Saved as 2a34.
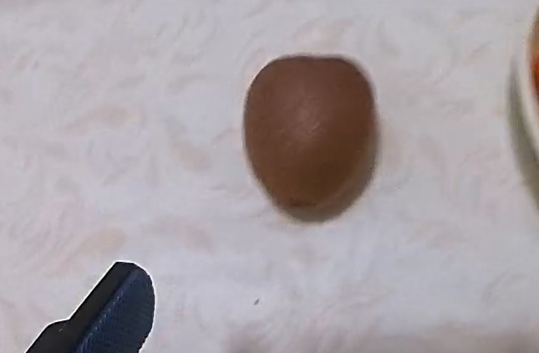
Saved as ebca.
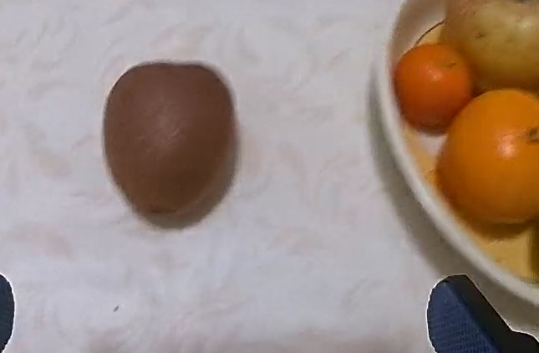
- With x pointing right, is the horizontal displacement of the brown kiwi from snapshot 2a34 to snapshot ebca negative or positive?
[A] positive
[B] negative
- B
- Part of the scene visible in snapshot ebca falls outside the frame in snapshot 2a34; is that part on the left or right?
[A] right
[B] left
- A
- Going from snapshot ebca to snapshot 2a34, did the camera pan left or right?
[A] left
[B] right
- A
